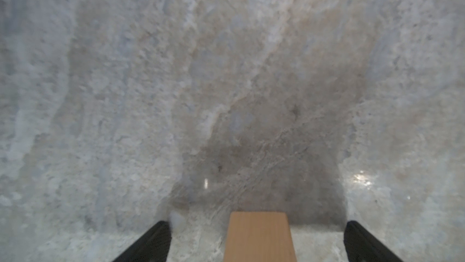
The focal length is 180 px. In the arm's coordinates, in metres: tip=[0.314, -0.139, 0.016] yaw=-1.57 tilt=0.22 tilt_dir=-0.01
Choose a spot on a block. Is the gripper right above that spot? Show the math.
Block: pixel (259, 253)
Going straight down, the gripper lands at: (258, 228)
Gap right in the picture ≈ 0.000 m
Gap up in the picture ≈ 0.006 m (as if seen from straight overhead; perspective puts the point's pixel below the landing spot)
Picture right, in the arm's axes = (cos(yaw), sin(yaw)) = (cos(-1.57), sin(-1.57)) = (0.001, -1.000)
Picture up, in the arm's axes = (-sin(yaw), cos(yaw)) = (1.000, 0.001)
Move = gap right × picture right + gap up × picture up = 0.000 × (0.001, -1.000) + 0.006 × (1.000, 0.001) = (0.006, 0.000) m
New position = tip + move = (0.314, -0.139) + (0.006, 0.000) = (0.320, -0.139) m
Length of the move = √(0.006² + 0.000²) = 0.006 m
Lined up (within 0.02 m)? 0.006 < 0.02, so yes
